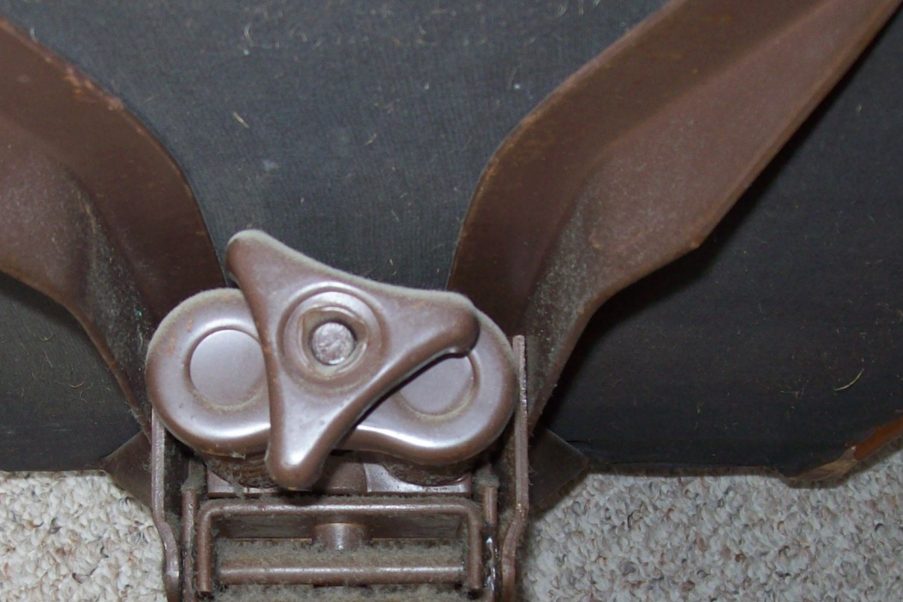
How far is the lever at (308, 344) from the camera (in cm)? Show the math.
Edge pixels: (161, 325), (502, 433)
Real size ≈ 8.4 cm
Size in the image = √((502 - 161)² + (433 - 325)²) = 358 px
Focal length ≈ 1590 px
Distance = focal length · real size / size in the image = 1590 · 8.4 / 358 = 37.3 cm
